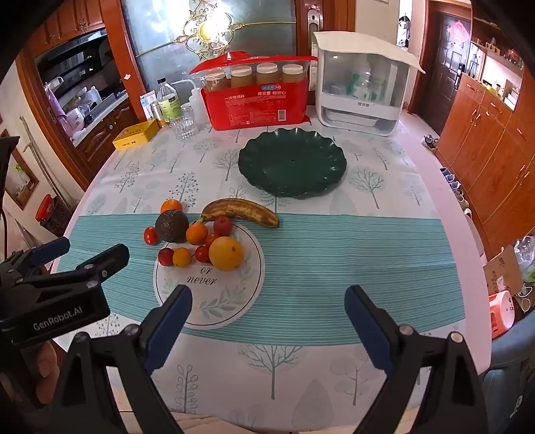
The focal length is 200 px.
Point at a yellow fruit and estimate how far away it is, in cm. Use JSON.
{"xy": [225, 252], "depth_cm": 29.6}
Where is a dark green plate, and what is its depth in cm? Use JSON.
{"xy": [294, 163], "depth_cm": 44.5}
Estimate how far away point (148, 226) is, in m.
0.39
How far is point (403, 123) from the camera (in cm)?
57.6
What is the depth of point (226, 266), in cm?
30.2
